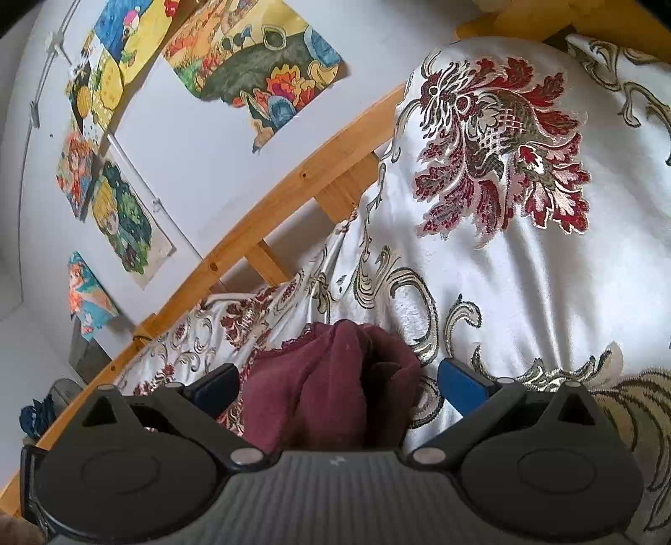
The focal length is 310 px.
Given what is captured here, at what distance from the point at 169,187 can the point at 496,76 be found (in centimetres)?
70.0

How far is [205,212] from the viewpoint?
0.636m

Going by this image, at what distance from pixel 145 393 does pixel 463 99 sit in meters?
0.712

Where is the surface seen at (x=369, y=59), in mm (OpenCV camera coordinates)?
(50, -374, 399)

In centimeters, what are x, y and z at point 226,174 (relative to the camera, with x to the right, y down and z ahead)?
(-23.0, -23.8, 57.7)

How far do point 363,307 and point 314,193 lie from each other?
0.282 meters

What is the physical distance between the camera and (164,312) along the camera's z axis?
0.752 meters

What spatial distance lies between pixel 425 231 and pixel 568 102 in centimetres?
13.6

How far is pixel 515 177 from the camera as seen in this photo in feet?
0.449

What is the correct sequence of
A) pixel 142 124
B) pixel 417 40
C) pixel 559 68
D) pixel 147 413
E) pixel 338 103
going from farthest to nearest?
1. pixel 142 124
2. pixel 338 103
3. pixel 417 40
4. pixel 559 68
5. pixel 147 413

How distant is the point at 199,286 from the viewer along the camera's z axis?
0.657 meters

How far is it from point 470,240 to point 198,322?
1.994 feet

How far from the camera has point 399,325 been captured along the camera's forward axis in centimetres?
18.2

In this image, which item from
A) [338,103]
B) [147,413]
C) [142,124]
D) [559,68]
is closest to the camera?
[147,413]

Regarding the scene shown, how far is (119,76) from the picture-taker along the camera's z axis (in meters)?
0.482

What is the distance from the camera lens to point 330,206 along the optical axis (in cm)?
47.9

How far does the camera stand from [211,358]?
56.9cm

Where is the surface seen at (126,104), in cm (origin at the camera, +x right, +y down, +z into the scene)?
(-53.2, -46.6, 53.7)

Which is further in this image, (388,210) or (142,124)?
(142,124)

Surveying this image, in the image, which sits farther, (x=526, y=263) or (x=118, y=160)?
(x=118, y=160)

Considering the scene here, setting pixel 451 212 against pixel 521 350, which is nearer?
pixel 521 350

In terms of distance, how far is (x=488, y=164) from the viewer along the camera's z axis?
0.512 ft

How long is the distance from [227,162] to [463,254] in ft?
1.818
